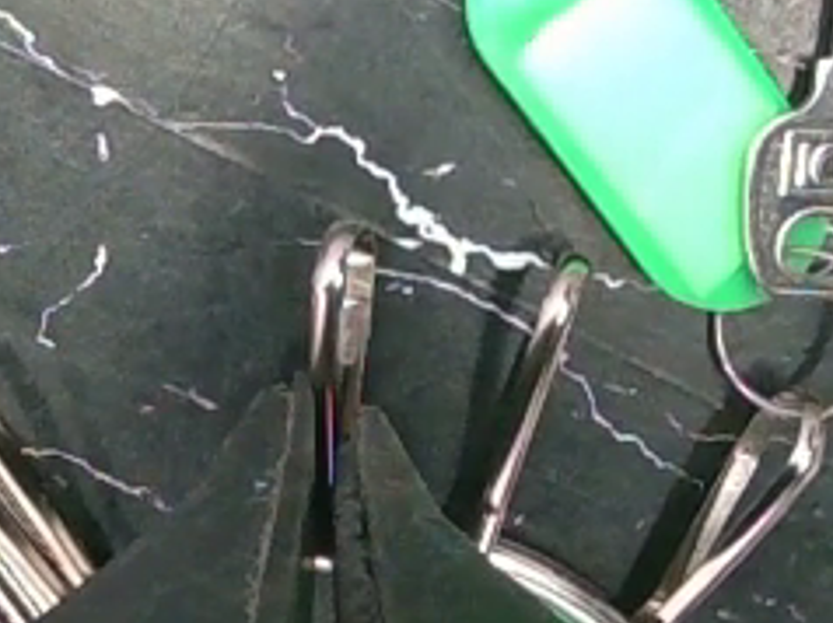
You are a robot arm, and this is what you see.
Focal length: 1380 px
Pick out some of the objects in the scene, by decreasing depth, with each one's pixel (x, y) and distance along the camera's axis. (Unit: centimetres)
1. metal hook: [544, 351], 14.8 cm
2. metal hook: [341, 288], 14.6 cm

